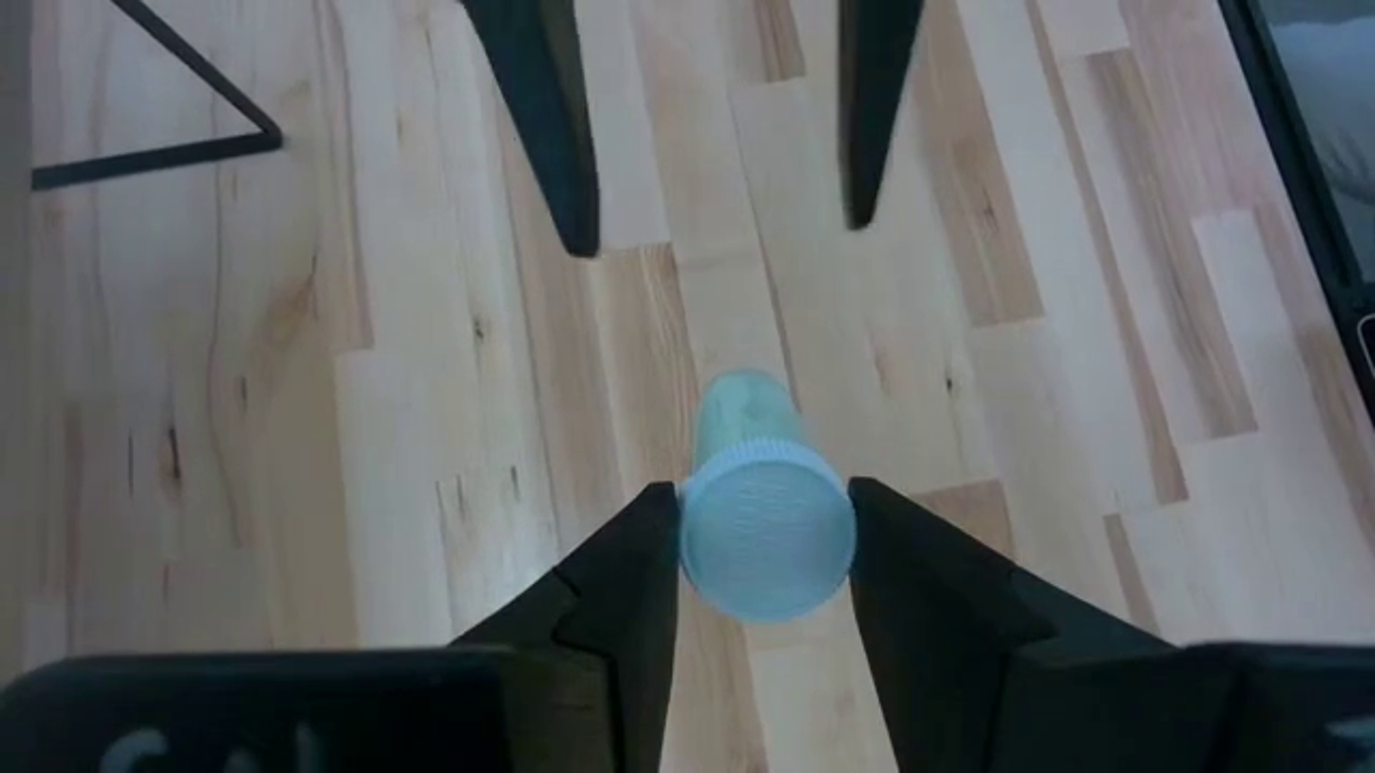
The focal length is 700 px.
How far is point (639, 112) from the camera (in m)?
0.368
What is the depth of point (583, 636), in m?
0.061
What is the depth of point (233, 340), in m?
0.345
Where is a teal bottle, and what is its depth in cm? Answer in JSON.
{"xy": [757, 516], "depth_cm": 9.8}
